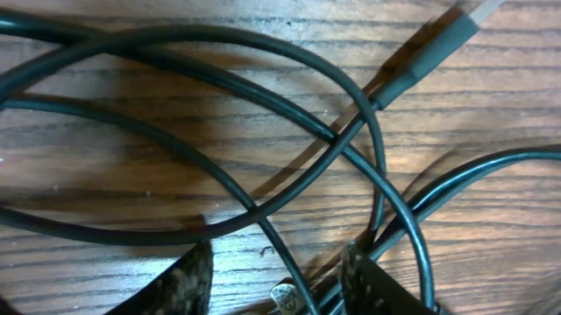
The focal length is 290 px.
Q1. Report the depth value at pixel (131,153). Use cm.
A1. About 8.3 cm.

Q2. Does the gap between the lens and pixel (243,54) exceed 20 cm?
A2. No.

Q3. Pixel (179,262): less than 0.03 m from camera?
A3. No.

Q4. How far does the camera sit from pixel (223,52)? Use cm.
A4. About 8.2 cm.

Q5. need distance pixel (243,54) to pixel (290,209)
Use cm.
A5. About 5.5 cm.

